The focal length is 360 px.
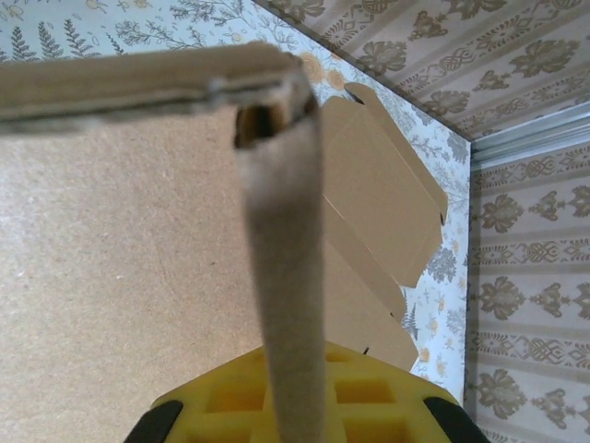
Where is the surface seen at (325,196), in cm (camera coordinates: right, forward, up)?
(3.2, 41.0, 2.8)

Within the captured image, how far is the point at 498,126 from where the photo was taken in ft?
1.95

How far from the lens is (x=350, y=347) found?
0.40 m

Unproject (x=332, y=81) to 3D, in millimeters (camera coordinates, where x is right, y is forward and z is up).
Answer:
(44, 457, 177)

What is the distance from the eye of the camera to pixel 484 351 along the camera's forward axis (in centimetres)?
56.2

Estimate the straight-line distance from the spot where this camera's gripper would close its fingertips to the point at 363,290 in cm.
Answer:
34.1

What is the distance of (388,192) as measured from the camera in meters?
0.47

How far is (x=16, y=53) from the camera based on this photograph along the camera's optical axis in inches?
10.71

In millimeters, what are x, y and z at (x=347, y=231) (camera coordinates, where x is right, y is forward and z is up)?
(57, 420, -12)

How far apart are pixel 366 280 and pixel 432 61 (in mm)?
304

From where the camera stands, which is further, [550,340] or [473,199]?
[473,199]

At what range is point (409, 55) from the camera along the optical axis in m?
0.47

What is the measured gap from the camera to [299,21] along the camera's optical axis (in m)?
0.44

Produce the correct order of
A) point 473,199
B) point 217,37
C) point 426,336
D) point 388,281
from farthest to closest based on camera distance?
point 473,199 → point 426,336 → point 388,281 → point 217,37

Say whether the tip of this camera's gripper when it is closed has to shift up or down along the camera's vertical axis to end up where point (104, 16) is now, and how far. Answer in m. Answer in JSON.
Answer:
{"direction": "up", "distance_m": 0.216}

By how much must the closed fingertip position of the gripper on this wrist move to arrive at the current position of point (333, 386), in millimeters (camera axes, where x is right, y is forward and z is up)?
(6, -25, 4)

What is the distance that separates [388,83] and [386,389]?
53.3 centimetres

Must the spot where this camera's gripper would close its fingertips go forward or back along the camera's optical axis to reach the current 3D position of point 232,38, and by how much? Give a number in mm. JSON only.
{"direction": "forward", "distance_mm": 290}

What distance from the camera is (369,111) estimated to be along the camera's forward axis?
1.555ft

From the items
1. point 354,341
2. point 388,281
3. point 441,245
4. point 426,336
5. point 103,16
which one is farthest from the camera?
point 441,245

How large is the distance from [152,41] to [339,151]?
22.7 cm

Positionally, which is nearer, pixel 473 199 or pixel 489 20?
pixel 489 20

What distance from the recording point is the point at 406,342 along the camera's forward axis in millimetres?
452

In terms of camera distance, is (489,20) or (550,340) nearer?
(489,20)

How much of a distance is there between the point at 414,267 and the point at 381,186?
0.12 meters

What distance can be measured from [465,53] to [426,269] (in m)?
0.29

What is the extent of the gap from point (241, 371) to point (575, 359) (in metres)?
0.56
